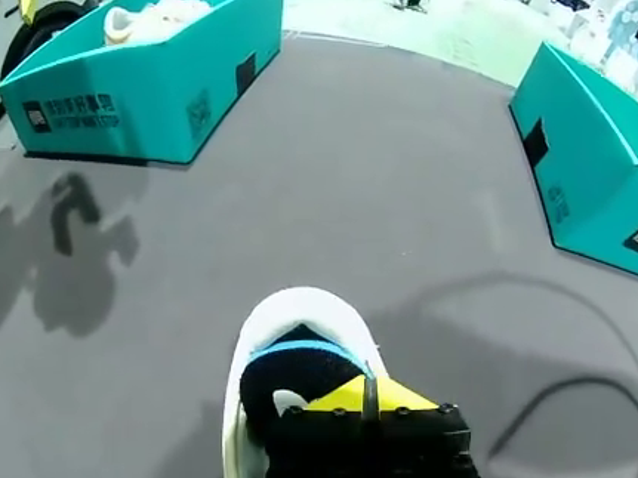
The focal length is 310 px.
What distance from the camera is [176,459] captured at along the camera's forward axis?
6.40 inches

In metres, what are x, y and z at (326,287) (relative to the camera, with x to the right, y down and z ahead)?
(0.005, 0.037, 0.238)

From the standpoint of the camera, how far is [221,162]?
0.308 m

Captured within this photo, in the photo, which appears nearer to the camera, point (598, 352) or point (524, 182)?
point (598, 352)

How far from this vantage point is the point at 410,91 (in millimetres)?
405

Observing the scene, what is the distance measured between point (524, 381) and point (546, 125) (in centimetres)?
31.4

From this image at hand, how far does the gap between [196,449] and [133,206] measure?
0.226 m

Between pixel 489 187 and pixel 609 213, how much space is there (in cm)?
13.9

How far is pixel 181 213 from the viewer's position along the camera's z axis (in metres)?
0.272

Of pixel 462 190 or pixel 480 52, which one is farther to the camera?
pixel 480 52

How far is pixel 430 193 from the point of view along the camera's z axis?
0.297 m

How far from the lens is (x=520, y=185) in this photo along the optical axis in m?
0.317

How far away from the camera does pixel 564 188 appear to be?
262mm

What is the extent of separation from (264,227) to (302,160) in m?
0.087

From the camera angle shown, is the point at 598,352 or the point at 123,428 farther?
the point at 598,352

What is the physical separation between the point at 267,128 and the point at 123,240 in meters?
0.194

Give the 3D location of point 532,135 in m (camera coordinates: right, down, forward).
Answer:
(0.282, -0.150, 0.340)

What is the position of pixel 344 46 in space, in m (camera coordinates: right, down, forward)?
(0.030, -0.342, 0.482)

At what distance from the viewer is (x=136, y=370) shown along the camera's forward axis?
0.639 feet

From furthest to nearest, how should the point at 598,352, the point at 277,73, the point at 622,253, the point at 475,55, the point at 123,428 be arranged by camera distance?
the point at 475,55, the point at 277,73, the point at 622,253, the point at 598,352, the point at 123,428

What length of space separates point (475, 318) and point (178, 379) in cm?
23.6

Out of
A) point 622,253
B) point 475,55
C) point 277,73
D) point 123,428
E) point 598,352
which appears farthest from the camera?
point 475,55

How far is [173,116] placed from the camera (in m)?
0.258
